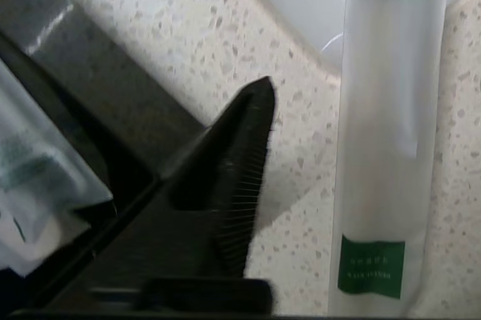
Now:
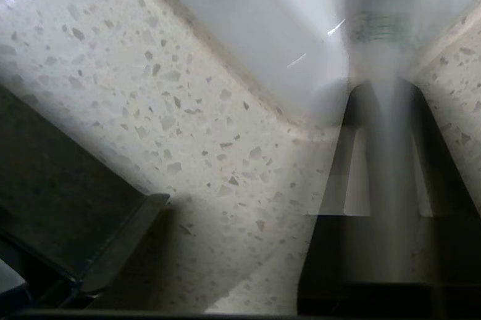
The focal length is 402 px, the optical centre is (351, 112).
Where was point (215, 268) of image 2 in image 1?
[261, 199]
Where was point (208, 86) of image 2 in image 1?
[260, 37]
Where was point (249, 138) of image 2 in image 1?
[293, 83]
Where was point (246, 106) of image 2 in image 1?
[290, 54]
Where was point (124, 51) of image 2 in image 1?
[194, 7]
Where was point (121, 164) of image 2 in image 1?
[188, 103]
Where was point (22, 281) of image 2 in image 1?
[110, 196]
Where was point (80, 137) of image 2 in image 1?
[157, 79]
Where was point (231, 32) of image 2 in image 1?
out of view
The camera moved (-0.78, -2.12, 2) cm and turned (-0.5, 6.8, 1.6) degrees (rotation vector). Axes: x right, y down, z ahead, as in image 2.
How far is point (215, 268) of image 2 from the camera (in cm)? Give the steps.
In image 1: (261, 199)
Lens distortion: small
Without the rotation = (261, 199) rotated by (0.5, -6.8, -1.6) degrees = (212, 201)
Shift in y = 201 - 268 = -67 px
Pixels from centre = 201 - 112 = 89 px
Depth = (focal length × move down - pixels from centre × move ahead) / shift = (402 × (-2.12) - 89 × 2) / (-67) = (-852.24 - 178) / (-67) = -1030.24 / (-67) = 15.4 cm
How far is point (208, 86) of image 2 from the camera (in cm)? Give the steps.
In image 1: (260, 37)
Lens distortion: small
Without the rotation = (260, 37) rotated by (0.5, -6.8, -1.6) degrees = (206, 34)
Shift in y = 34 - 86 = -52 px
Pixels from centre = 34 - 112 = -78 px
Depth = (focal length × move down - pixels from centre × move ahead) / shift = (402 × (-2.12) - (-78) × 2) / (-52) = (-852.24 - (-156)) / (-52) = -696.24 / (-52) = 13.4 cm
